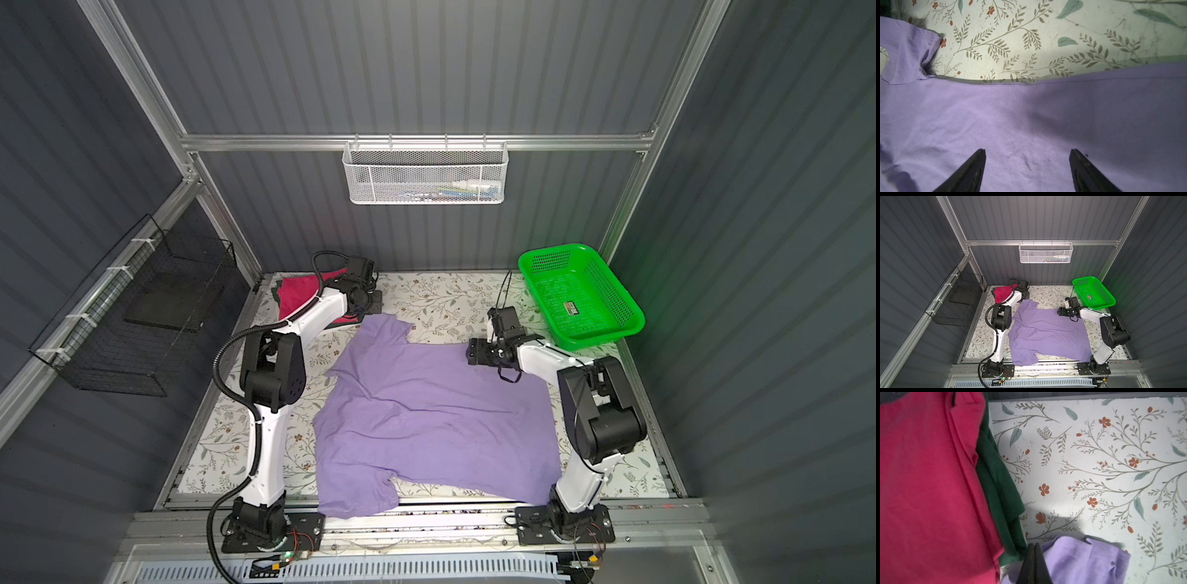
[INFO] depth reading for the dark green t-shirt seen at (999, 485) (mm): 128
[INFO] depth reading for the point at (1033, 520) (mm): 159
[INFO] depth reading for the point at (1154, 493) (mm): 163
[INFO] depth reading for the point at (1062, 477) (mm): 167
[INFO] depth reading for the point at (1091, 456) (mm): 171
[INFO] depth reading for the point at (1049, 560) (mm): 141
